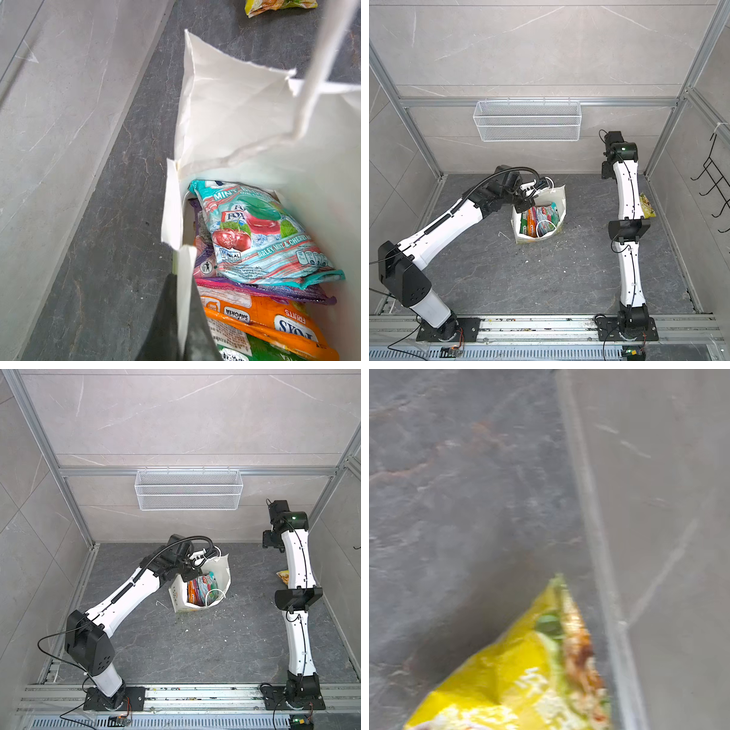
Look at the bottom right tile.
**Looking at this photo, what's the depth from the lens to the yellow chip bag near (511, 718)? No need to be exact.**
27 cm

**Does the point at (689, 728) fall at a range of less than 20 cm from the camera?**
No

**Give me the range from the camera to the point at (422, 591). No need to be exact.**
31 cm

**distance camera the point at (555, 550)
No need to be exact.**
37 cm

